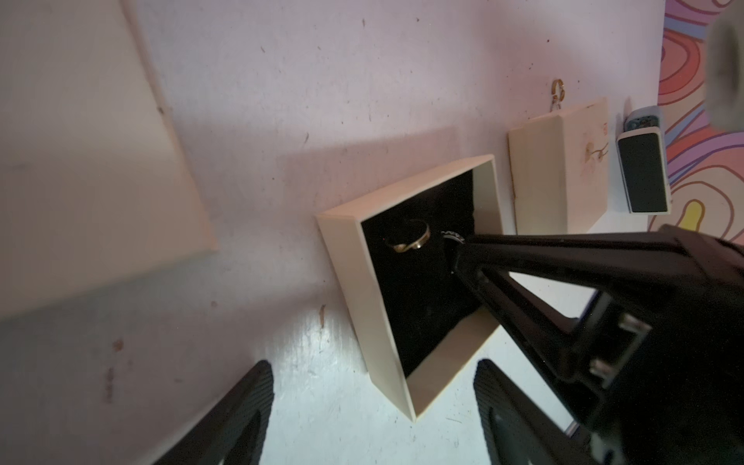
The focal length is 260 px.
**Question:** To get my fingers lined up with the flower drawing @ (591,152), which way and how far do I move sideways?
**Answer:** 0.160m to the right

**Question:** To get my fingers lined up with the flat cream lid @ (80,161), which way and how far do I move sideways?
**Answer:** 0.064m to the left

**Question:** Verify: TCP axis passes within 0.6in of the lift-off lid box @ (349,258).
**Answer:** Nope

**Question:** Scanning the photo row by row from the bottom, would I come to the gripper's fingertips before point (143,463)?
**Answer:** Nope

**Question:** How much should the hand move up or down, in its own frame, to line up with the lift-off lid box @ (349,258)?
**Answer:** 0.032m up

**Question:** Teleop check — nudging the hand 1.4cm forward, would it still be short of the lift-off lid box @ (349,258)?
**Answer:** Yep

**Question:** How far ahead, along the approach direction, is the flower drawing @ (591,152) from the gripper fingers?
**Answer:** 0.131m

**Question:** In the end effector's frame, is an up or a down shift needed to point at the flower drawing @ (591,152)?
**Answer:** Up

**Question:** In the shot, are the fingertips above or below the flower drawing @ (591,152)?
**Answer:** Below

